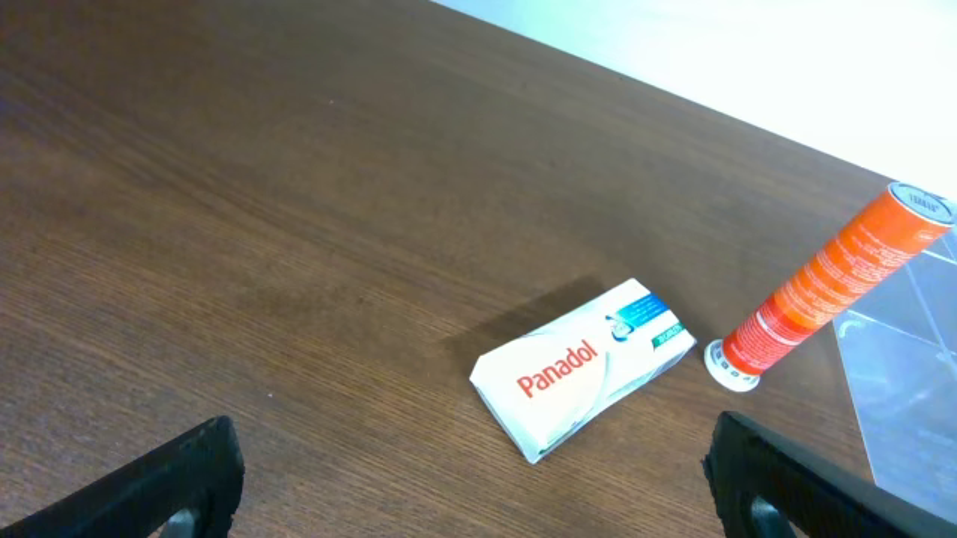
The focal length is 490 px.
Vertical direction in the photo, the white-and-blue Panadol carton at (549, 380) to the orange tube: up.
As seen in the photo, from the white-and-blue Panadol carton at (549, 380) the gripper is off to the left.
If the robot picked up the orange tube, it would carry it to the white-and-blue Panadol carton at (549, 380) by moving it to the left in the frame.
